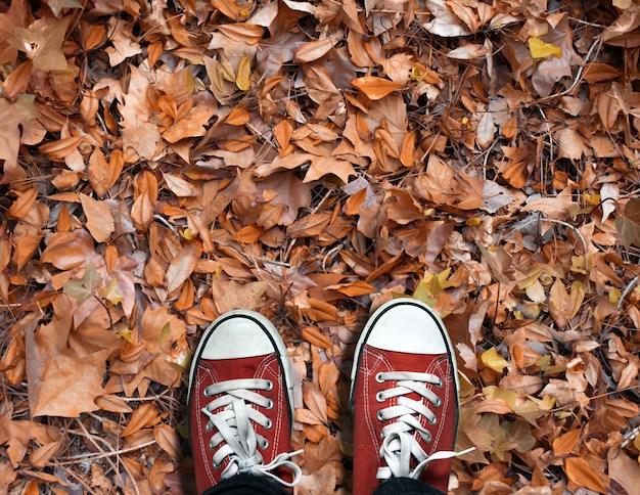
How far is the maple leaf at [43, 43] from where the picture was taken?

Looks like 804 mm.

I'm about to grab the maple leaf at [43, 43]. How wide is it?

Best guess: 66 mm.

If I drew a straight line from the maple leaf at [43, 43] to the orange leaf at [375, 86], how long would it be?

roughly 359 mm

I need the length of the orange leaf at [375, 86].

About 56 mm, I think.

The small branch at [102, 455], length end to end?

It's 114 mm long.

